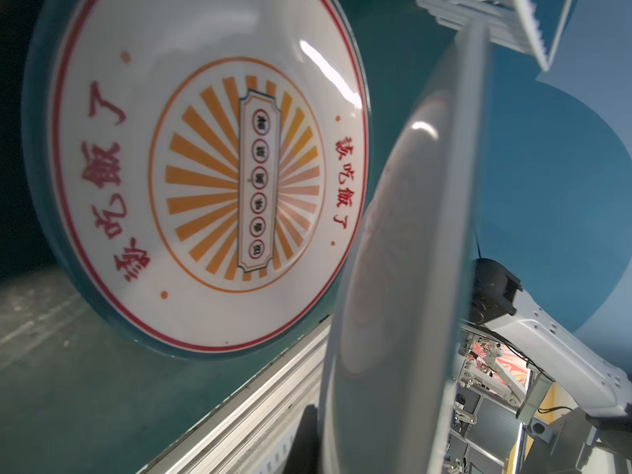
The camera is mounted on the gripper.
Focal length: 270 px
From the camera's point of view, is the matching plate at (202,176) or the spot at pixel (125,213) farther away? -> the matching plate at (202,176)
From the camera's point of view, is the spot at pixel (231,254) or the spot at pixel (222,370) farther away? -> the spot at pixel (222,370)
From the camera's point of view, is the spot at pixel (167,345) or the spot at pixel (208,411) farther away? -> the spot at pixel (208,411)
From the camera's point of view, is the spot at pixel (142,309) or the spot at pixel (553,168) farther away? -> the spot at pixel (553,168)
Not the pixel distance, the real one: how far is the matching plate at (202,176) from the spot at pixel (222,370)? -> 13.0 centimeters
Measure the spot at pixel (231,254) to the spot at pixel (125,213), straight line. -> 5.8 centimeters
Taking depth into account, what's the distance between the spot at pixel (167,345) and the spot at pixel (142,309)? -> 2.3 centimeters
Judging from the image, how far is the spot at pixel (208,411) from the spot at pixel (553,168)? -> 72.4 centimeters
